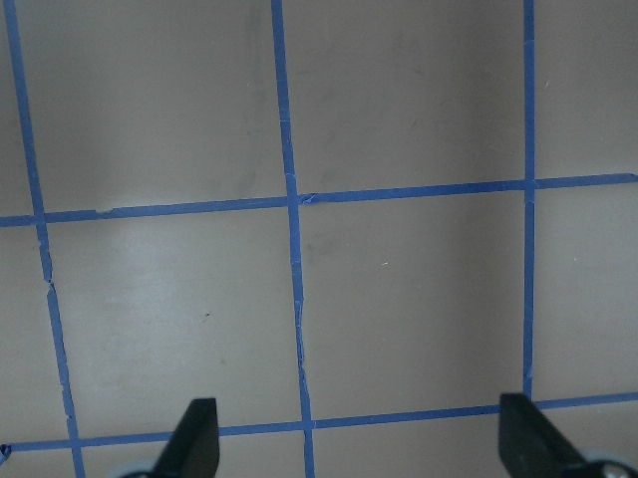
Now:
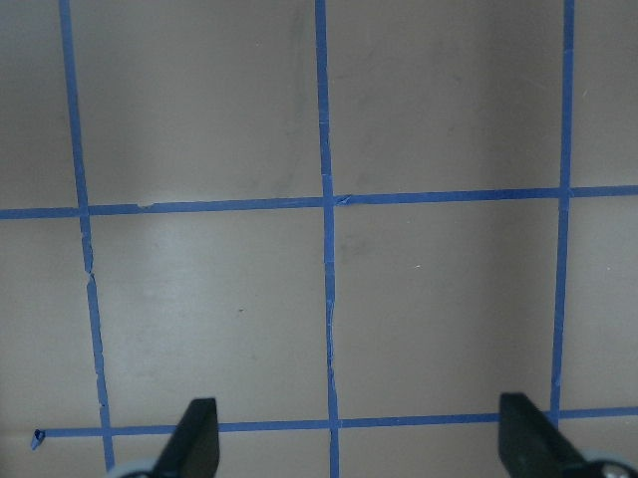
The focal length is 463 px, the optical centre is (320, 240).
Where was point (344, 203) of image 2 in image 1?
[309, 202]
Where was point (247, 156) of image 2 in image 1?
[208, 157]
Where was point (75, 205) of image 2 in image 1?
[30, 213]
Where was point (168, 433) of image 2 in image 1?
[139, 442]
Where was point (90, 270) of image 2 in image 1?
[49, 279]
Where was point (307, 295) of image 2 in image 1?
[275, 296]
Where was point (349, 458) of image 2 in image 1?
[324, 459]
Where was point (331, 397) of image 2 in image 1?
[303, 399]
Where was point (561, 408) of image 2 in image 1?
[534, 400]
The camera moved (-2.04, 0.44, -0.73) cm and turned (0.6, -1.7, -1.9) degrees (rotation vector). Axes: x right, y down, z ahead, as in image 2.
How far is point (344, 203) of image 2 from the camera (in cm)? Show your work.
Match in image 1: (309, 202)
Lens distortion: small
With the camera's turn undone = (309, 202) rotated by (-0.6, 1.7, 1.9) degrees = (324, 207)
Shift in x = 324 - 344 = -20 px
Pixels from centre = 324 - 320 = 4 px
Depth = (focal length * move right - pixels from centre * move ahead) / shift = (463 * (-2.04) - 4 * (-0.73)) / (-20) = (-944.52 - (-2.92)) / (-20) = -941.6 / (-20) = 47.1 cm
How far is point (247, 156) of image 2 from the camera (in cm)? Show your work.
Match in image 1: (208, 157)
Lens distortion: small
With the camera's turn undone = (208, 157) rotated by (-0.6, 1.7, 1.9) degrees = (225, 159)
Shift in x = 225 - 247 = -22 px
Pixels from centre = 225 - 320 = -95 px
Depth = (focal length * move right - pixels from centre * move ahead) / shift = (463 * (-2.04) - (-95) * (-0.73)) / (-22) = (-944.52 - 69.35) / (-22) = -1013.87 / (-22) = 46.1 cm
